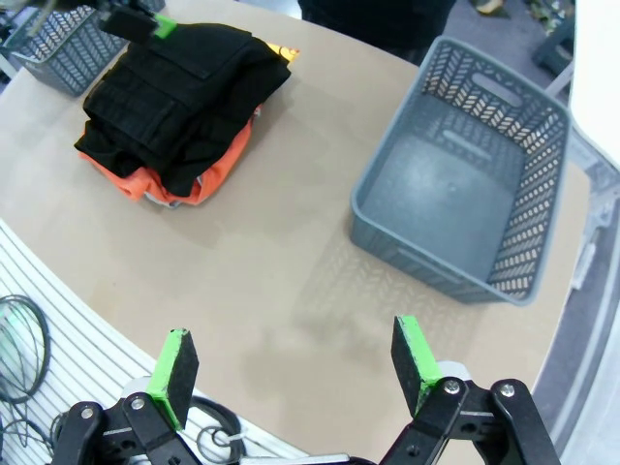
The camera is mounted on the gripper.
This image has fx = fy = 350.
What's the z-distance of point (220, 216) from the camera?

The depth is 46.6 cm.

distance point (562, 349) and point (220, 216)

Somewhere around 158.6 cm.

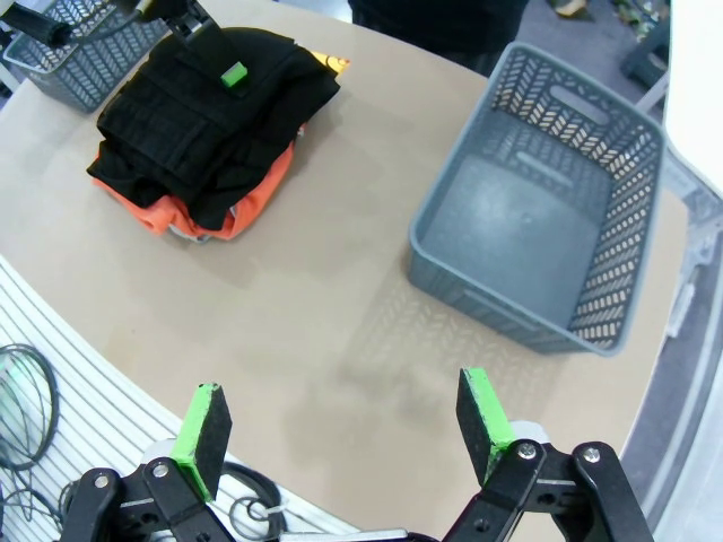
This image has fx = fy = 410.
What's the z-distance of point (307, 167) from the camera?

The depth is 49.3 cm.

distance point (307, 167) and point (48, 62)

Somewhere around 58.8 cm.

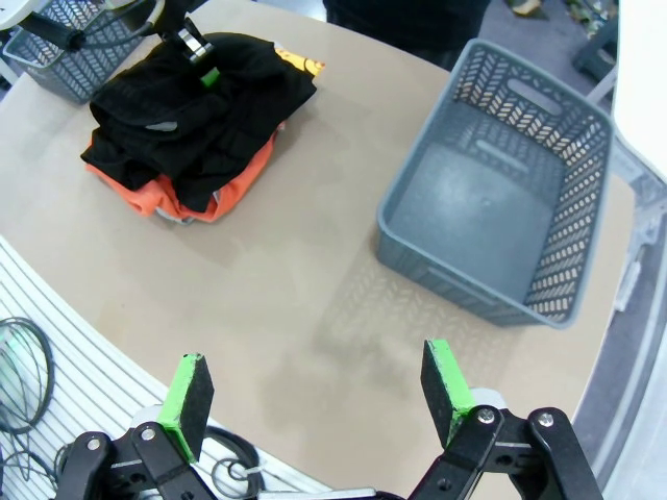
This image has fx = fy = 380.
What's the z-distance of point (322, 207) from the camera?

The depth is 47.5 cm.

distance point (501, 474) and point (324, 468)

Somewhere around 22.5 cm.

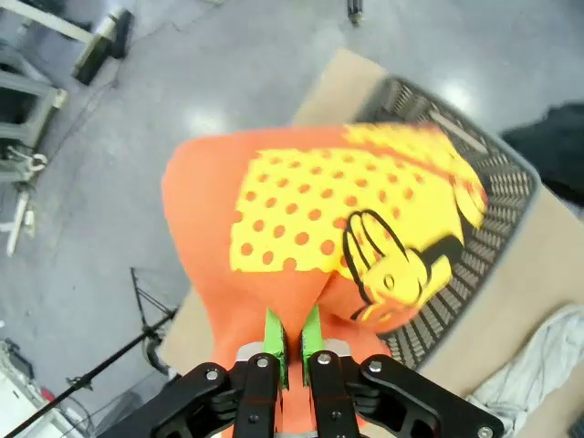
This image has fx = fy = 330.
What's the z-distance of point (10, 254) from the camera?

The depth is 164.4 cm.

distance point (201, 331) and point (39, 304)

Somewhere around 192.1 cm.

